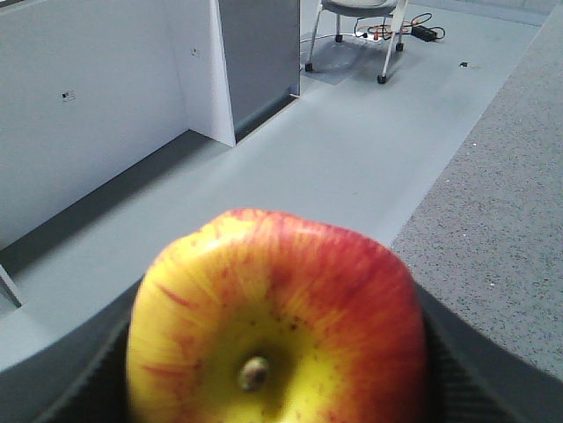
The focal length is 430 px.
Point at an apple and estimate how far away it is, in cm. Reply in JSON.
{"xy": [273, 316], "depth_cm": 8.4}
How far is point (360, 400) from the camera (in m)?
0.080
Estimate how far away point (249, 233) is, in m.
0.088
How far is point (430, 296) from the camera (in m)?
0.101
